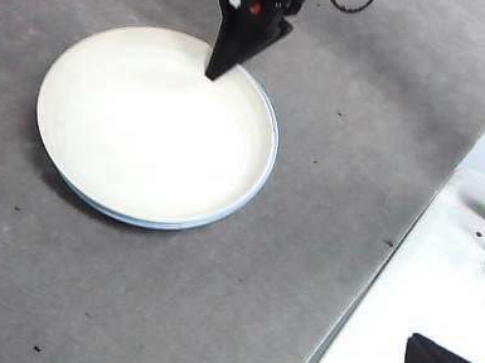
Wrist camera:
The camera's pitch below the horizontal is 49 degrees.
